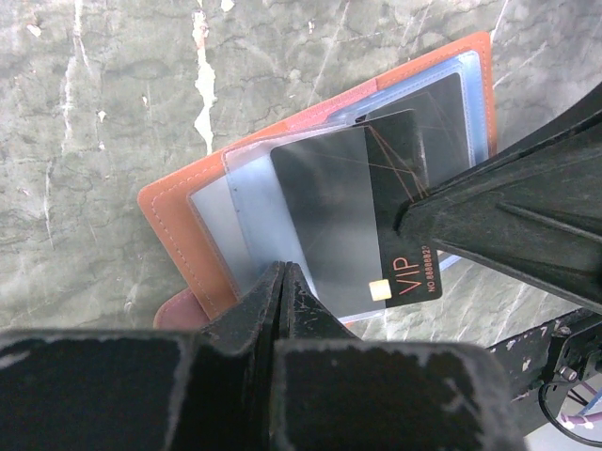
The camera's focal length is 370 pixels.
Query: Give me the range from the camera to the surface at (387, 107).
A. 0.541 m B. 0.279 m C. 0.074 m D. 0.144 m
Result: D
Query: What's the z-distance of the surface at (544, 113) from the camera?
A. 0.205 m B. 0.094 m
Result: A
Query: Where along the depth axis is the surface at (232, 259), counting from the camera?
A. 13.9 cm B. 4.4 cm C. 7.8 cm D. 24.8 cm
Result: A
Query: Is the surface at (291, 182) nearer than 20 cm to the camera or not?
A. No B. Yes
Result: B
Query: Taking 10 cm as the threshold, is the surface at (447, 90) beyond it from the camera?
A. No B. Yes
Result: B
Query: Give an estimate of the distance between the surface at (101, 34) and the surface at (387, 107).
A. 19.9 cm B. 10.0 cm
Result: B
